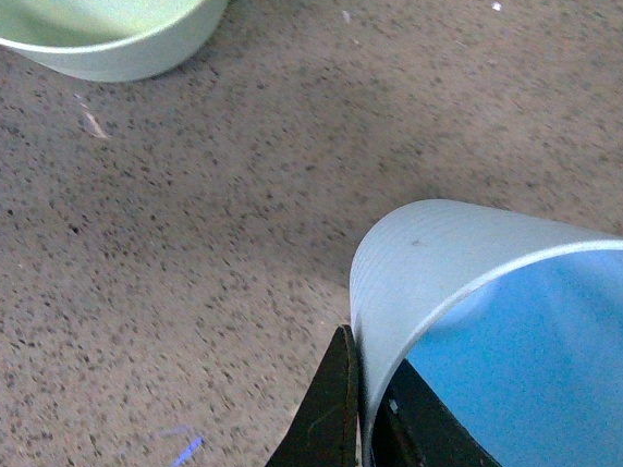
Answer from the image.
Query: Let me know how far beyond point (271,299) point (512,109) sits along the viewing direction. Roughly is fine.
Result: I'd say 3 centimeters.
Query: Let me know how far beyond point (621,306) point (373,173) sits along the viewing direction. Roughly is fine.
Result: I'd say 8 centimeters.
Query: Point (142,16) is how far from point (621,306)? Roughly is fine.
Result: That's roughly 21 centimeters.
Query: how far away is point (373,173) from point (202,80)
Roughly is fine.
Result: I get 9 centimeters.
Query: Depth estimate for point (171,357), please. Roughly is fine.
Result: 17 centimeters.
Query: What's the distance to point (142,16) from the camera position? Roughly is fine.
Result: Looks like 19 centimeters.
Query: How distant is point (271,299) from point (512,109)? Roughly is fine.
Result: My estimate is 15 centimeters.
